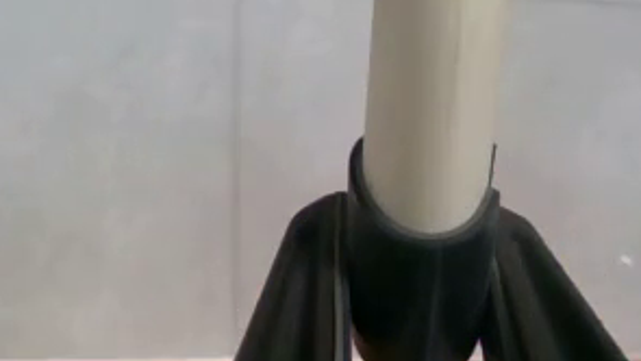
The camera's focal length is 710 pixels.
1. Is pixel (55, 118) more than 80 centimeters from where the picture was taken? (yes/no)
no
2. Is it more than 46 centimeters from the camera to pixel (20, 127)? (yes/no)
yes
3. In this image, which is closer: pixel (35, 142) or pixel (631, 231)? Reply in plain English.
Of pixel (35, 142) and pixel (631, 231), nearest the camera position is pixel (35, 142).
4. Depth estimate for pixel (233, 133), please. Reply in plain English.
From the lens, pixel (233, 133) is about 69.3 centimeters away.
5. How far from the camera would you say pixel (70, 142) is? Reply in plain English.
Measured from the camera, pixel (70, 142) is 67.9 centimeters away.
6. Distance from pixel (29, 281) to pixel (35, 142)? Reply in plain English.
The segment joining pixel (35, 142) and pixel (29, 281) has a length of 15.3 centimeters.
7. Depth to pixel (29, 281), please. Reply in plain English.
From the lens, pixel (29, 281) is about 73.1 centimeters away.
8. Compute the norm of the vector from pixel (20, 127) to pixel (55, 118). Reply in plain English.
The segment joining pixel (20, 127) and pixel (55, 118) has a length of 3.3 centimeters.
